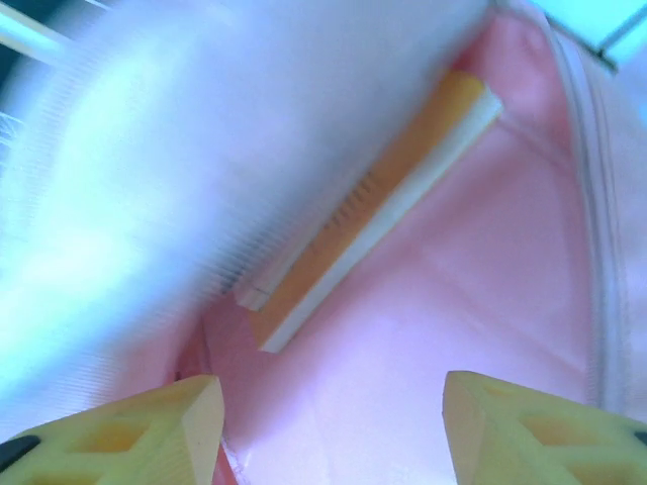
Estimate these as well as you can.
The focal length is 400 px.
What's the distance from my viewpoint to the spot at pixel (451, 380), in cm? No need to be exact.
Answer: Roughly 9 centimetres
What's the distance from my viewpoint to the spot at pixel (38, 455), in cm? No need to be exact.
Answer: Roughly 6 centimetres
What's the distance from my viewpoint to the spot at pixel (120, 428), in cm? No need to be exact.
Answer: Roughly 7 centimetres
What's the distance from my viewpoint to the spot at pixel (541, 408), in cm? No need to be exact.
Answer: Roughly 7 centimetres
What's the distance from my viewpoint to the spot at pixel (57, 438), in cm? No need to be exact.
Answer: Roughly 6 centimetres
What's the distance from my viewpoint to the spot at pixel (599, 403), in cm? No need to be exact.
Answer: Roughly 17 centimetres
